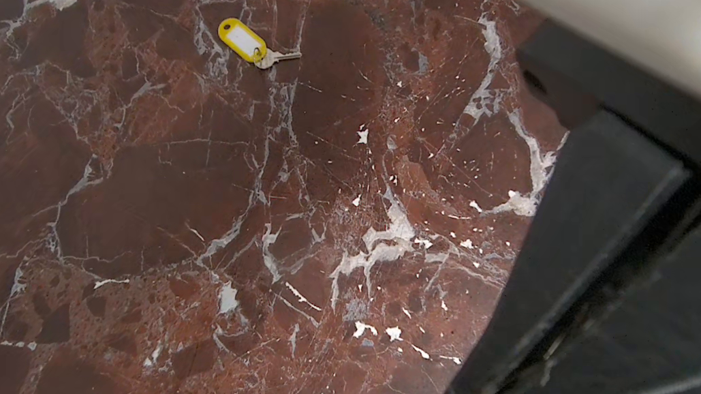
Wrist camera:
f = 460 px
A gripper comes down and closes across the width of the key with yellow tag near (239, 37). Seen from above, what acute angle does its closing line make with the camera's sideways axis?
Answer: around 64 deg
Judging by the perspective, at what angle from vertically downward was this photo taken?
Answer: around 14 deg
